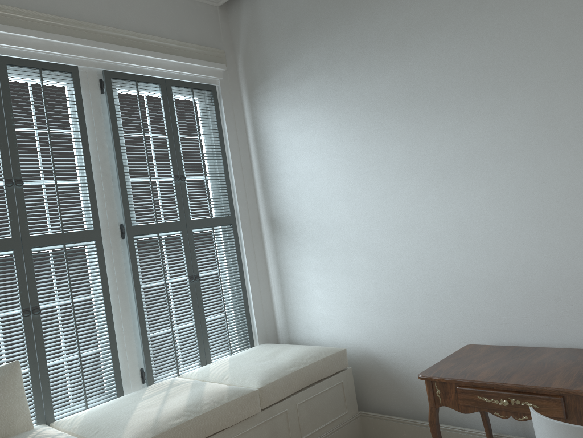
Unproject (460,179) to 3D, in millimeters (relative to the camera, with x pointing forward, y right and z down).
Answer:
(2726, 914, -211)

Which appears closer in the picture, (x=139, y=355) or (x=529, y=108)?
(x=529, y=108)

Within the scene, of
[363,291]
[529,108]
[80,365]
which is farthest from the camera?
[363,291]

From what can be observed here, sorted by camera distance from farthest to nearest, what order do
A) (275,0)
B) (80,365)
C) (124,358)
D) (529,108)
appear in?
(275,0), (124,358), (80,365), (529,108)

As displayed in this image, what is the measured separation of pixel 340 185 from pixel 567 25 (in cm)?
152

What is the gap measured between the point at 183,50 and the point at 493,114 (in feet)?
7.00

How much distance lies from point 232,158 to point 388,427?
6.93 ft

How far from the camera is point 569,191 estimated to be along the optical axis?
2.37m

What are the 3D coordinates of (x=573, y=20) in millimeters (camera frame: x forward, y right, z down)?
(2301, 1283, -904)

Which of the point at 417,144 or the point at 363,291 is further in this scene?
the point at 363,291

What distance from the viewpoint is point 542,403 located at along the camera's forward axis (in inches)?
75.7

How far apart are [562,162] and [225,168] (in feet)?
7.14

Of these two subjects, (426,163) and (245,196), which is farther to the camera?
(245,196)

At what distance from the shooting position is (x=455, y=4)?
267cm

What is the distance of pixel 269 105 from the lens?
3.67 meters

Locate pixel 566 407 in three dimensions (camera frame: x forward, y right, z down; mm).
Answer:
(1878, 1024, 700)

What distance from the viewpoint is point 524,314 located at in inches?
101

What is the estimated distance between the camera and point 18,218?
262cm

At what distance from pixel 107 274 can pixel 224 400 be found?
1.07 metres

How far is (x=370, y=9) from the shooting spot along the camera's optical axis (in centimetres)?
302

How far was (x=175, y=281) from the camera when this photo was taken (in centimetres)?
324

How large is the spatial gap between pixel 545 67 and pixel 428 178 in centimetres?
80

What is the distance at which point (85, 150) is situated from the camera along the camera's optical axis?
2.92 metres
